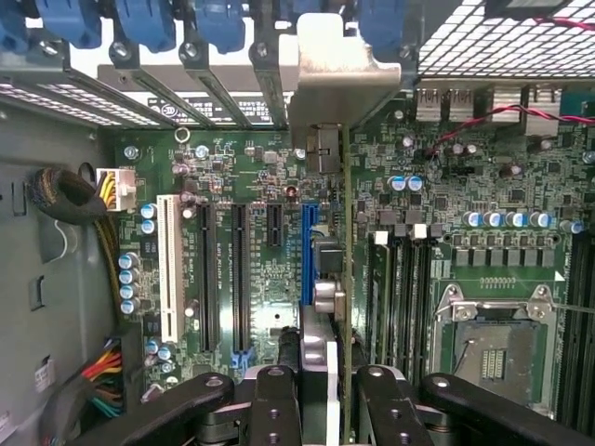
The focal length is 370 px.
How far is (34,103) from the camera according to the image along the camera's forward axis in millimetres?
145

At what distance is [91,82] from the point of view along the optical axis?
121 mm

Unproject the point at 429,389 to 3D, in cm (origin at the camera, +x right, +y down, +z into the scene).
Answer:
(3.6, 4.4, 9.7)

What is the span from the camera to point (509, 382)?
22.8 cm

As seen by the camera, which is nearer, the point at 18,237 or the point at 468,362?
the point at 18,237

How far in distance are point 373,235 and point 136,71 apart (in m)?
0.153

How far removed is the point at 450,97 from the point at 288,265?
130 millimetres

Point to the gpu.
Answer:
(344, 233)

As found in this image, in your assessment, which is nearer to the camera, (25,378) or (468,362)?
(25,378)

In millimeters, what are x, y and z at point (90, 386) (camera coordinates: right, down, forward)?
(-103, 79, 181)

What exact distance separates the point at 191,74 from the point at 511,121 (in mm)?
160

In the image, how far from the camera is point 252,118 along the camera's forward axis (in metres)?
0.184

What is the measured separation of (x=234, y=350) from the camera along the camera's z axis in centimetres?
22.0

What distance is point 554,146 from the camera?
8.44 inches

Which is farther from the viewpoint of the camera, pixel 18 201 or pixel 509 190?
pixel 509 190

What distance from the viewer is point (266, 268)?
8.72 inches

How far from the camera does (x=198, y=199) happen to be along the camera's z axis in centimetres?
21.5

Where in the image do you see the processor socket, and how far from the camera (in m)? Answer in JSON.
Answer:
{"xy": [488, 348], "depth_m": 0.225}

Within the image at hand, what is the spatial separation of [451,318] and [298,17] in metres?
0.193
